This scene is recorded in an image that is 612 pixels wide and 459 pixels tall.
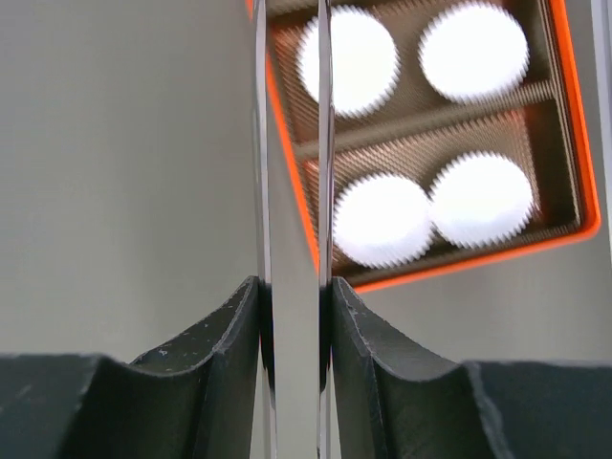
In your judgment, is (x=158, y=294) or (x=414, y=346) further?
(x=158, y=294)

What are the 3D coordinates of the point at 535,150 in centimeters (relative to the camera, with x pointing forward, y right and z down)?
(29.3, 18.2, -6.5)

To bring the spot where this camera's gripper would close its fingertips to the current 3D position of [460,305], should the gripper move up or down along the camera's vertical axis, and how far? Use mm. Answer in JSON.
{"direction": "down", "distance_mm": 43}

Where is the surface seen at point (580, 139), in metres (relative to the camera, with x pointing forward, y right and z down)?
(0.256, 0.190, -0.065)

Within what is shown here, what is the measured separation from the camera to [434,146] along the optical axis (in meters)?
0.301

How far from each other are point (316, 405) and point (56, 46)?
37.8 cm

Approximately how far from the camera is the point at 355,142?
0.913ft

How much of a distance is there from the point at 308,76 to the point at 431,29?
9.7cm

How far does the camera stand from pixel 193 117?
0.311 meters

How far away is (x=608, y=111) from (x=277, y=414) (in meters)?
0.387

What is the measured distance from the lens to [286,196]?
12.44 inches

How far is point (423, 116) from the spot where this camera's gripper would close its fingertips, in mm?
184

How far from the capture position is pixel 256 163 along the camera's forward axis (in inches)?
12.34

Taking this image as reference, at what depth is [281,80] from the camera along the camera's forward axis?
0.282 metres

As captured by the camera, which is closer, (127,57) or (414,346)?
(414,346)

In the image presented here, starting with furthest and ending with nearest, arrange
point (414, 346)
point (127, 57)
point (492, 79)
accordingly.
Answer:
point (127, 57), point (492, 79), point (414, 346)

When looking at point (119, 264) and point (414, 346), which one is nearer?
point (414, 346)

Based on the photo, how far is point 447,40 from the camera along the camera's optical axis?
0.273 m

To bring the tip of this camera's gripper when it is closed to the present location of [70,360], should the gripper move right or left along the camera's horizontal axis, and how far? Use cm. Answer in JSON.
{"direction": "left", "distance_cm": 1.8}

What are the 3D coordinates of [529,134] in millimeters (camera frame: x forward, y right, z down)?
(296, 178, -78)

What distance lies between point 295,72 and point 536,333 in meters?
0.299

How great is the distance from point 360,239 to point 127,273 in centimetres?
20.3

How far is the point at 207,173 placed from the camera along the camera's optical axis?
1.034ft

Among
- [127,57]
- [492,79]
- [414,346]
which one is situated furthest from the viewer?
[127,57]

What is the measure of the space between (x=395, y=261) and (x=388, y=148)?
92mm

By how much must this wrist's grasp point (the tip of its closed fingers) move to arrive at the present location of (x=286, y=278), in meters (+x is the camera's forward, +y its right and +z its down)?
(0.174, -0.013, 0.019)

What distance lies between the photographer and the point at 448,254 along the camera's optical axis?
0.277 m
